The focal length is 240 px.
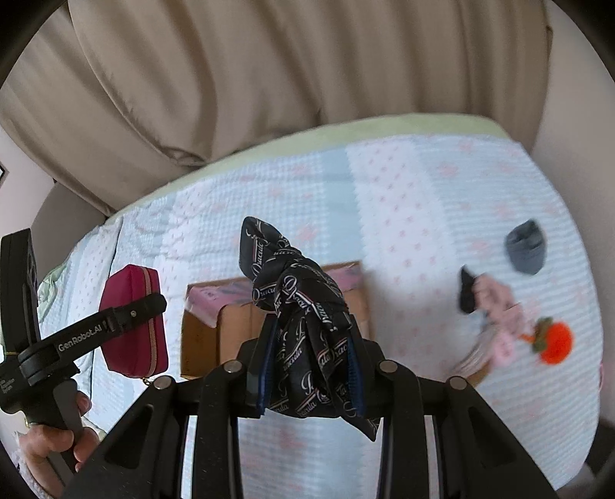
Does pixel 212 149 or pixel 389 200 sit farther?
pixel 212 149

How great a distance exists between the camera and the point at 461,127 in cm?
44.9

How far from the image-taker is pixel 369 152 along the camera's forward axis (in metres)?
0.493

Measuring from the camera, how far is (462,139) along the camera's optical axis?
426 mm

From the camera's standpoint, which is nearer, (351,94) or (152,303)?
(152,303)

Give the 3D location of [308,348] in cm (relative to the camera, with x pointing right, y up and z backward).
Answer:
(0.1, -3.7, -9.5)

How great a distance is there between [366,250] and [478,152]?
0.380m

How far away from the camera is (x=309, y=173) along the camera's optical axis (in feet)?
1.714

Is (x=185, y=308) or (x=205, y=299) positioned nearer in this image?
(x=185, y=308)

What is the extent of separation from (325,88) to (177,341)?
753mm

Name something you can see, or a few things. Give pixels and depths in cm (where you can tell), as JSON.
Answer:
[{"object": "bunched black scarf", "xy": [303, 326], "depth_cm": 10.0}, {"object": "grey cloth", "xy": [526, 249]}, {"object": "orange pom-pom", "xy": [555, 341]}, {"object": "cardboard box", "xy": [200, 337], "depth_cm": 38.6}]

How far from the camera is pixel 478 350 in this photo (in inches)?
9.95

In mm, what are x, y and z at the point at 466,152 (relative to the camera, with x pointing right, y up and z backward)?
(368, 251, -411)

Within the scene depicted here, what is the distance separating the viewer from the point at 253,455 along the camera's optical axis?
301 millimetres

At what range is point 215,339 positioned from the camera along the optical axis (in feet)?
1.376

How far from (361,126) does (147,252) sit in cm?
73.5

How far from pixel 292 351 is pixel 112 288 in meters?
0.190

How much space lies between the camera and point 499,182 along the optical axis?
0.357 meters
